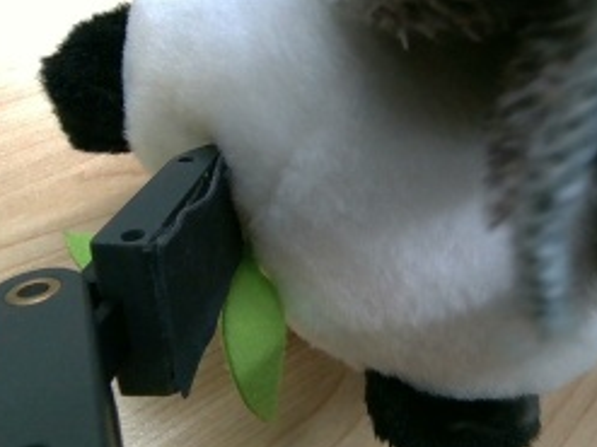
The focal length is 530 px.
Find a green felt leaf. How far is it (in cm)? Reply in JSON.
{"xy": [252, 308], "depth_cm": 9.7}
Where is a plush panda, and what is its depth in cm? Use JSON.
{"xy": [342, 114], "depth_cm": 8.4}
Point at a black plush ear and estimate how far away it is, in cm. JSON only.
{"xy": [80, 71], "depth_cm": 11.6}
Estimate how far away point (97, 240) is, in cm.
6.8
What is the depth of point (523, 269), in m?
0.078
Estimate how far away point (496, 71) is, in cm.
8.6
